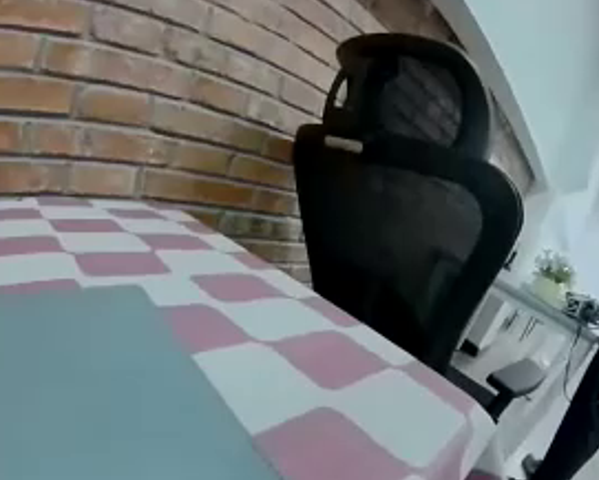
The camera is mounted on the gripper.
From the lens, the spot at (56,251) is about 297 mm away.
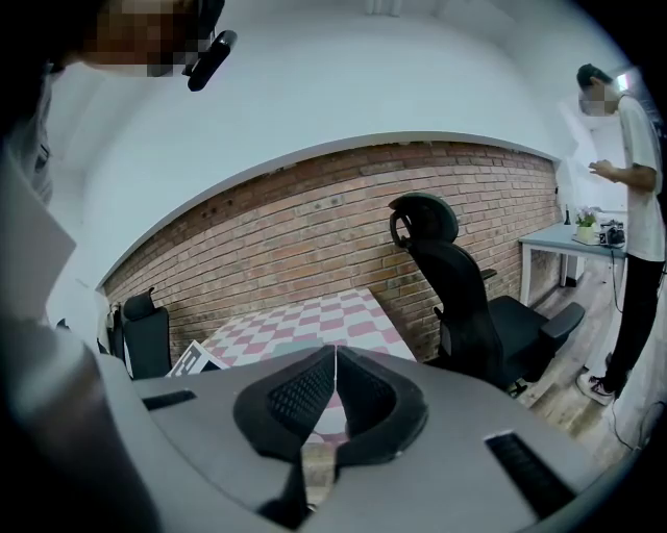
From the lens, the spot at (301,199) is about 723 mm away.
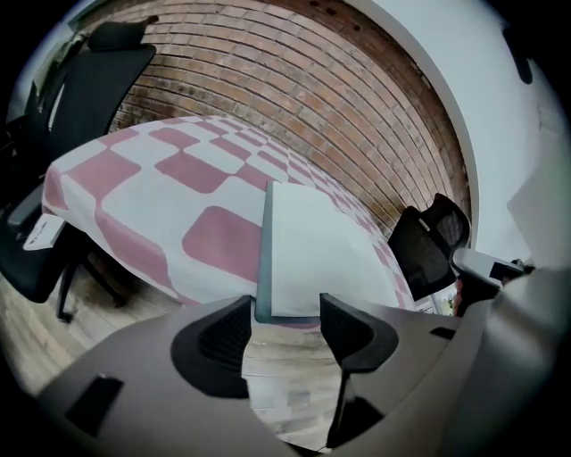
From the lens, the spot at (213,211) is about 124 mm away.
